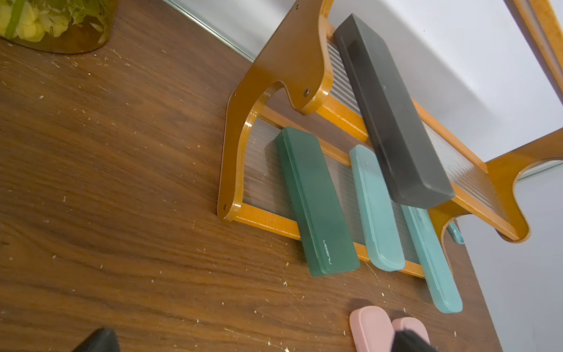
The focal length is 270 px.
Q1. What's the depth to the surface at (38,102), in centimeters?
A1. 23.3

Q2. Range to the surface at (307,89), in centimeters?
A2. 21.9

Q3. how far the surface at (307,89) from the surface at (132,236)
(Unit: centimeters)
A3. 19.8

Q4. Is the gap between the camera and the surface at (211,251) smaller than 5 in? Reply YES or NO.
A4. NO

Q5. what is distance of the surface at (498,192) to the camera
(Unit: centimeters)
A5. 51.3

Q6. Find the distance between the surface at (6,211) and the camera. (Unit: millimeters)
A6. 187

